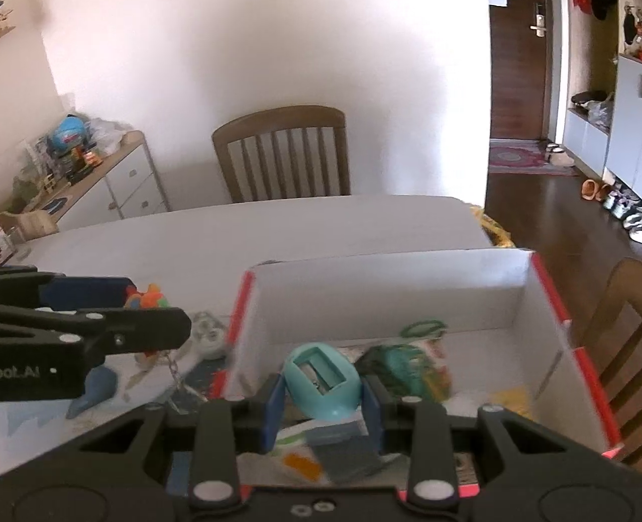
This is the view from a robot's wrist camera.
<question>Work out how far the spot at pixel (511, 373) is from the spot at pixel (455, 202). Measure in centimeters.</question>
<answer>About 35.3 centimeters, straight-line.</answer>
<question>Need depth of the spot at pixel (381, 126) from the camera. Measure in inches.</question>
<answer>I'd say 49.6 inches.</answer>
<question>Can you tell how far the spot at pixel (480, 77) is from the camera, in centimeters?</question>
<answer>I'd say 110.0 centimeters.</answer>
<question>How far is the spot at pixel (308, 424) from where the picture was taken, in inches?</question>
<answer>About 10.6 inches from the camera.</answer>
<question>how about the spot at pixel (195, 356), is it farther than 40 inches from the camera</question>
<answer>nope</answer>
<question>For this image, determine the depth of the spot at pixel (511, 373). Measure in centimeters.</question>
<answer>It's about 33.5 centimeters away.</answer>
